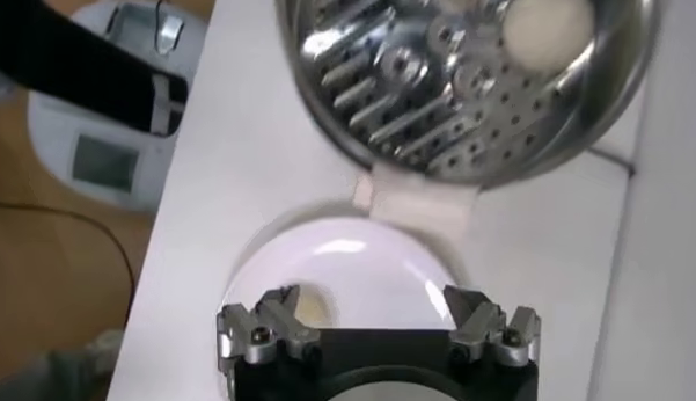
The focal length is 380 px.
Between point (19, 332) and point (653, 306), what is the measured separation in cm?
171.0

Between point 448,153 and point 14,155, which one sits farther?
point 14,155

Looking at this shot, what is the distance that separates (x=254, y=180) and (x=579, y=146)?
0.367 m

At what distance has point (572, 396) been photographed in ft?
1.546

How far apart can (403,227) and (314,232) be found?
0.378 ft

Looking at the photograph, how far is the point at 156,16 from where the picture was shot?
3.540 feet

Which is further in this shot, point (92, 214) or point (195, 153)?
point (92, 214)

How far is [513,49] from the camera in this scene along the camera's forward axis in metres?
0.340

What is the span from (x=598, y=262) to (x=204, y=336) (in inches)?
20.26

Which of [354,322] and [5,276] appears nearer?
[354,322]

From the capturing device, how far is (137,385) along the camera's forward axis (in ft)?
1.553

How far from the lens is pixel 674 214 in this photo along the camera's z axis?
479mm

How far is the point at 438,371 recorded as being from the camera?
5.33 inches

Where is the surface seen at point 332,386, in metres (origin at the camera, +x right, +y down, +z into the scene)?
(-0.005, 0.063, 0.128)

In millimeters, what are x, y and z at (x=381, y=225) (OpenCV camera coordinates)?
(42, 31, 467)

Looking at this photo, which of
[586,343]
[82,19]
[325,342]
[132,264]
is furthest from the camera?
[132,264]

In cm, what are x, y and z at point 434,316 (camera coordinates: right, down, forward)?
(10.9, 14.6, 47.3)

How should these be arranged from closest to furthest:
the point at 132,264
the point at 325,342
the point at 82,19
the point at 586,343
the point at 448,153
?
the point at 325,342 < the point at 448,153 < the point at 586,343 < the point at 82,19 < the point at 132,264

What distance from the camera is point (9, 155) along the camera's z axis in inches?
51.23

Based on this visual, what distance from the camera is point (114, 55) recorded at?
874 mm

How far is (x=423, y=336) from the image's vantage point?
0.154 metres

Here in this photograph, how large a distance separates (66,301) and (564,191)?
4.924ft

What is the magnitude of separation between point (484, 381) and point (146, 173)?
1.083 m
